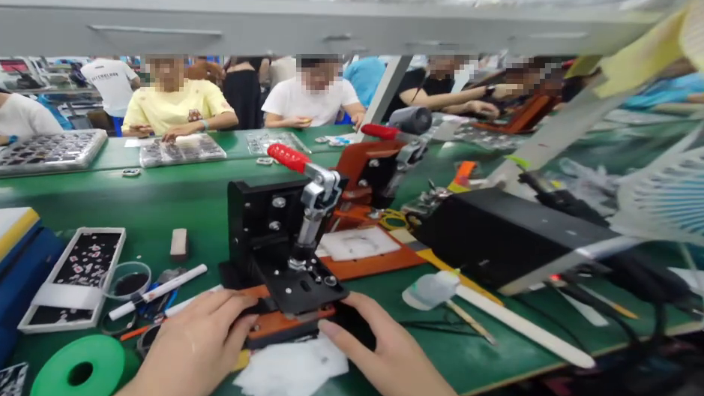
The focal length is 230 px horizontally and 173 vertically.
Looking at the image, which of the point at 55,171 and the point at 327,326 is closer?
the point at 327,326

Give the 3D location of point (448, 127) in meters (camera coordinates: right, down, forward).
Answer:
(0.349, -0.379, 1.234)

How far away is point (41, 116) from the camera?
1.585 ft

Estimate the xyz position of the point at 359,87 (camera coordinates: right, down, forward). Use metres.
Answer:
(0.077, -1.607, 2.898)

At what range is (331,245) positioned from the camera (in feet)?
1.395

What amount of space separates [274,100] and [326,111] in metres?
0.286

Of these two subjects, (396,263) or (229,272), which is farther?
(396,263)

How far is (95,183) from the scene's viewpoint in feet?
1.377

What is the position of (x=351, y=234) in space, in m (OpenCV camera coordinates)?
(-0.001, 0.087, 0.470)

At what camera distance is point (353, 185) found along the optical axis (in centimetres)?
36.9

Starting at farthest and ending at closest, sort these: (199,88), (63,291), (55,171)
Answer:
(199,88) > (55,171) > (63,291)

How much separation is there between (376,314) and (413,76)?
1.532 meters

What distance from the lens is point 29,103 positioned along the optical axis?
0.437 m

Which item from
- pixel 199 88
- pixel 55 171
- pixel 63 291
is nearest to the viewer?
pixel 63 291

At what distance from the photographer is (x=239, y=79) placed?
169.5 cm

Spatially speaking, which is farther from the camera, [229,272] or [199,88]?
[199,88]

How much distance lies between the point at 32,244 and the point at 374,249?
524 mm

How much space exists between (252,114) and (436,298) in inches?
84.21

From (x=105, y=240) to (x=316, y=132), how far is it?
40.45 inches

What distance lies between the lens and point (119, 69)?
134.7 cm

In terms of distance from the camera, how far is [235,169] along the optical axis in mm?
654

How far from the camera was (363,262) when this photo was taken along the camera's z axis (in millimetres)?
429

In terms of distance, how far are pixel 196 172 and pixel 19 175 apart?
523 mm
